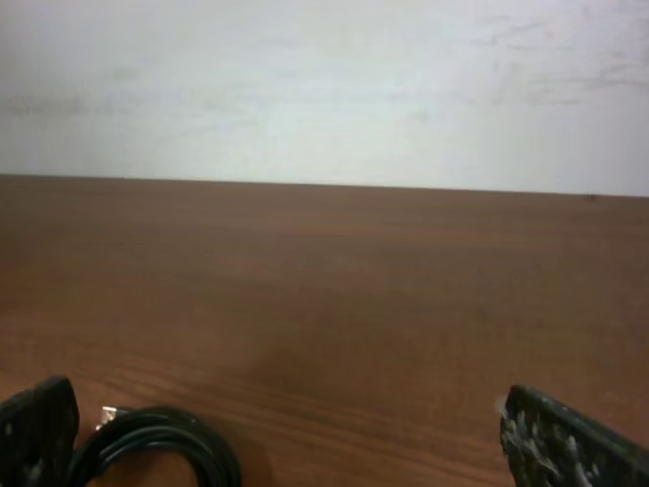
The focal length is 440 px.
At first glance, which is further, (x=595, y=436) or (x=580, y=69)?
(x=580, y=69)

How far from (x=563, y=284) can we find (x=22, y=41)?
84.3cm

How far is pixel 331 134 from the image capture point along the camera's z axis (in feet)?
2.029

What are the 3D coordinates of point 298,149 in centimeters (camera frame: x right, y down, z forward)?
(-4.0, -13.8, 64.3)

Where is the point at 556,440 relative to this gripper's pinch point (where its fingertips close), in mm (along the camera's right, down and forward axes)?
(47, 0, -15)

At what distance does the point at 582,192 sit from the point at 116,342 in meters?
0.562

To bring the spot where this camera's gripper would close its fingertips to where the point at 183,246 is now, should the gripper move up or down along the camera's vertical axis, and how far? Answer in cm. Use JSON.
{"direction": "up", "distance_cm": 3.0}

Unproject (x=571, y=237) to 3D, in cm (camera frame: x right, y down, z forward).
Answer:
(26.1, -0.6, 48.3)

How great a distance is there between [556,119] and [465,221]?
162 mm

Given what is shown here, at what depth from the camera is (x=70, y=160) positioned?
30.40 inches

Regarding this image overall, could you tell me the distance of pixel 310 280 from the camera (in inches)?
17.41

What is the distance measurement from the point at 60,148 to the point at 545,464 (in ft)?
2.907

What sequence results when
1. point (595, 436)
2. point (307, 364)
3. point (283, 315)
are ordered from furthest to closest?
point (283, 315) → point (307, 364) → point (595, 436)

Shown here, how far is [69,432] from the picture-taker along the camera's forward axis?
0.089m

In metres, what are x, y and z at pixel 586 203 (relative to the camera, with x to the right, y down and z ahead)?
(0.312, -0.048, 0.546)

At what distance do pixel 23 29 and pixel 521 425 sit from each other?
86.7 centimetres

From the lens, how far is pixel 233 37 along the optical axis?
1.926ft

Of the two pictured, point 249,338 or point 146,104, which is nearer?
point 249,338

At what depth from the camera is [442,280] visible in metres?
0.428

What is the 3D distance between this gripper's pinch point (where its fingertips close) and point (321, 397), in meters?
0.232

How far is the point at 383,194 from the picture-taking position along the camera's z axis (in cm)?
61.2

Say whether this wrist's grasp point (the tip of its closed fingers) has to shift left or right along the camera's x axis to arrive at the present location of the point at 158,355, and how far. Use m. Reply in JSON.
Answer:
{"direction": "left", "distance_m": 0.133}

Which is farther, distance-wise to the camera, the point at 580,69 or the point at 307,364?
the point at 580,69

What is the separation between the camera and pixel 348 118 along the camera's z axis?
602 millimetres

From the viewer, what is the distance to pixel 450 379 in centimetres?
32.2

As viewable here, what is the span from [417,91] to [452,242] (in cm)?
20.6

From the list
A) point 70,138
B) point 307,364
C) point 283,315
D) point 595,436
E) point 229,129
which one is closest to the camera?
point 595,436
